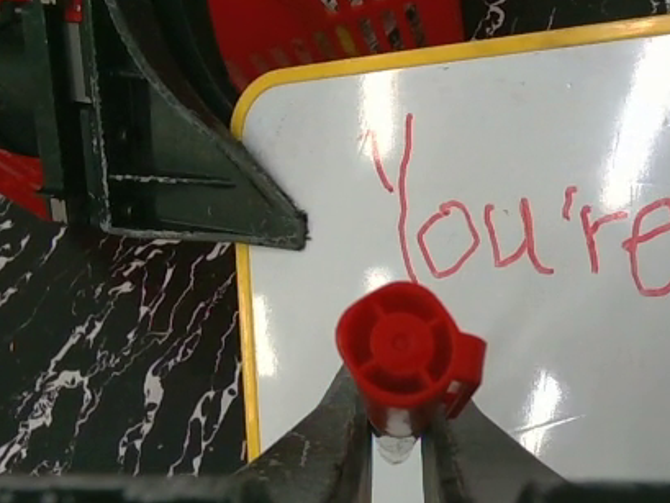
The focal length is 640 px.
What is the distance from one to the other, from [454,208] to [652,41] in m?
0.08

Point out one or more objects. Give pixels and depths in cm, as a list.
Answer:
- red cap [403, 351]: 7.6 cm

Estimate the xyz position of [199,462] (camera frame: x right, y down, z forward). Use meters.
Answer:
(-0.083, 0.130, 0.398)

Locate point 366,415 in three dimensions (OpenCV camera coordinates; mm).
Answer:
(5, 27, 106)

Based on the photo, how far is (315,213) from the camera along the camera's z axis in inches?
10.20

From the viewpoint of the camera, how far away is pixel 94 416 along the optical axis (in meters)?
0.45

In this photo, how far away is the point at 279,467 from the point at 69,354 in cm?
45.7

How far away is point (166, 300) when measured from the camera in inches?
19.21

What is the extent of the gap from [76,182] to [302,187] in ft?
0.29

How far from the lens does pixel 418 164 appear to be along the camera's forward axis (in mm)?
237

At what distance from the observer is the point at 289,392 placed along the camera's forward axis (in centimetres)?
26.5

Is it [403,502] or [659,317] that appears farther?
[403,502]

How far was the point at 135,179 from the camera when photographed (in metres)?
0.27

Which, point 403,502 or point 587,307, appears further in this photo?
point 403,502

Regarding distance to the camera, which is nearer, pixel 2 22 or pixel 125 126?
pixel 125 126

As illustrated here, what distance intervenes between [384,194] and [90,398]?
0.32 meters

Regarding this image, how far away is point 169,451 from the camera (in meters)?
0.41

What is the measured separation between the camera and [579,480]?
20.9 cm
